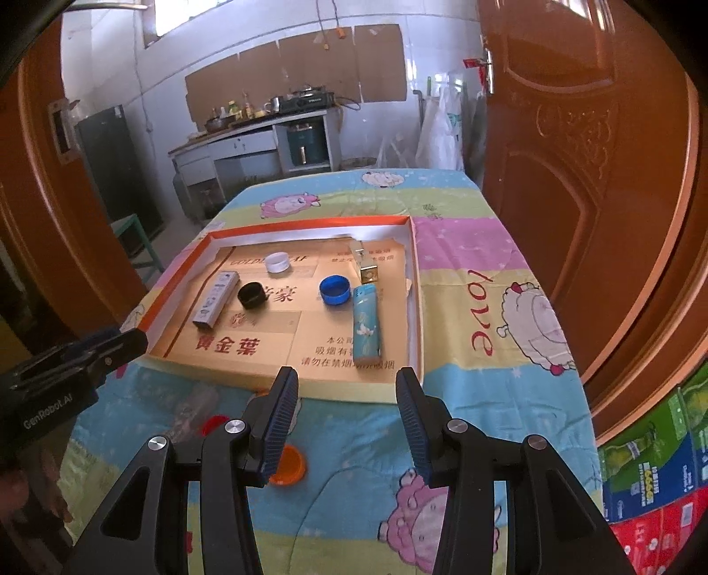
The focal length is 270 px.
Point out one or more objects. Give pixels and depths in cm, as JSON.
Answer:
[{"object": "orange cap", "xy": [290, 467], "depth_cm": 15.6}]

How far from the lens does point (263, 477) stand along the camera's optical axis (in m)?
0.063

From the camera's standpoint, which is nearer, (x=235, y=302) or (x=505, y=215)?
(x=235, y=302)

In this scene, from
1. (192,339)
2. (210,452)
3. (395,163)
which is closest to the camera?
(210,452)

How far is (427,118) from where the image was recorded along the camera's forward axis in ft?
4.057

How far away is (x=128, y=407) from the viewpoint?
0.201m

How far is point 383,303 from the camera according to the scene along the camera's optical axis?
0.259 meters

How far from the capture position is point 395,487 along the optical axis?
14.6cm

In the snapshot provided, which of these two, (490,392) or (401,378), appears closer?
(401,378)

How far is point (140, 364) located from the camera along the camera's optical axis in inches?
9.33

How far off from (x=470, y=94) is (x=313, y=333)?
6.929ft

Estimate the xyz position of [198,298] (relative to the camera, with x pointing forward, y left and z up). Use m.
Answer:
(0.304, 0.187, 0.005)

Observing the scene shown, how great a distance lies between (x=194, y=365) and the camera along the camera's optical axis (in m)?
0.197

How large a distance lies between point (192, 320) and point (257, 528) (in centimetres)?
21.9

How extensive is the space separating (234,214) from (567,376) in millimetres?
585

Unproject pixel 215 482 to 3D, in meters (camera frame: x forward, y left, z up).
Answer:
(0.051, 0.033, -0.044)

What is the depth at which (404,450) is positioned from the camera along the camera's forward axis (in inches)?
6.41

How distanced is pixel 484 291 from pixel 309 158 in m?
1.679
